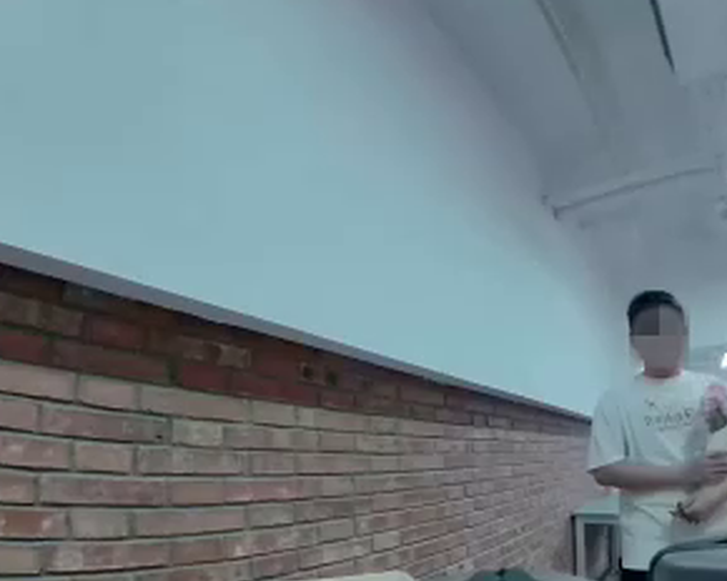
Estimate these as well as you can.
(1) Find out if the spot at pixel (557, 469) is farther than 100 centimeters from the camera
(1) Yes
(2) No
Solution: 1
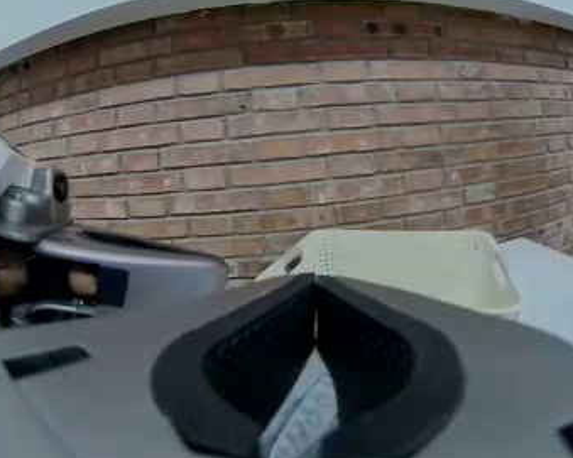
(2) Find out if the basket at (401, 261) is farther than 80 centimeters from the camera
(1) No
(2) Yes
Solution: 1
